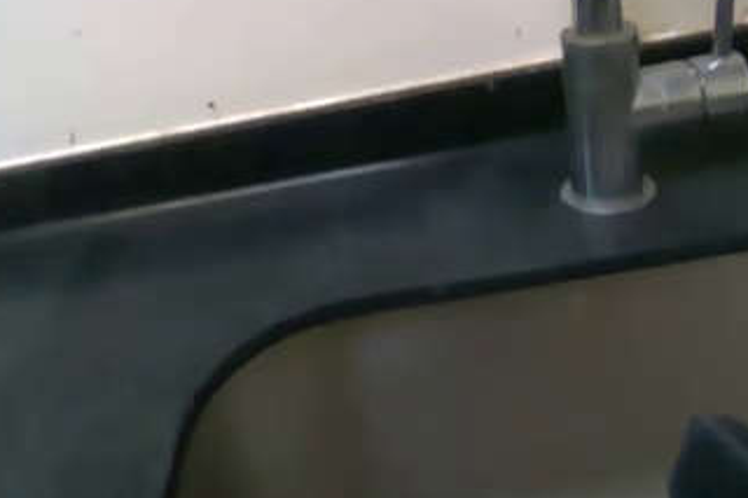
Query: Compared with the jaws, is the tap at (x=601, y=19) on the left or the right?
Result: Right
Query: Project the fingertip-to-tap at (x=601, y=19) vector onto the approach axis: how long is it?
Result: Approx. 11.3 in
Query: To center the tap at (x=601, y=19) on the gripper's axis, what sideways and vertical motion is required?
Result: Right: 5.4 in / down: 1.3 in
